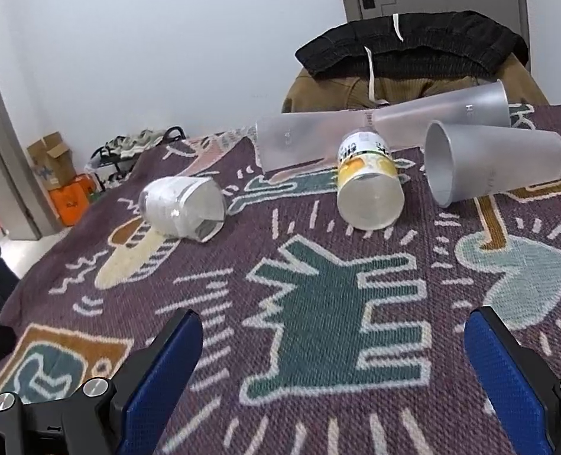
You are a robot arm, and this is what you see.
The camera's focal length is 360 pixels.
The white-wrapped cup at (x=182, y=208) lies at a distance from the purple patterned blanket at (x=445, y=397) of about 30.3 cm.
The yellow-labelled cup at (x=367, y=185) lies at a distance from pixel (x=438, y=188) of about 8.9 cm.
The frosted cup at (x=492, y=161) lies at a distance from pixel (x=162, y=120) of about 204.7 cm.
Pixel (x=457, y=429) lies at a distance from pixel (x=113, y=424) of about 18.3 cm.
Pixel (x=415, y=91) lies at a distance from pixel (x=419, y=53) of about 8.1 cm.
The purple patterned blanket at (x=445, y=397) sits 18.6 cm from the camera.
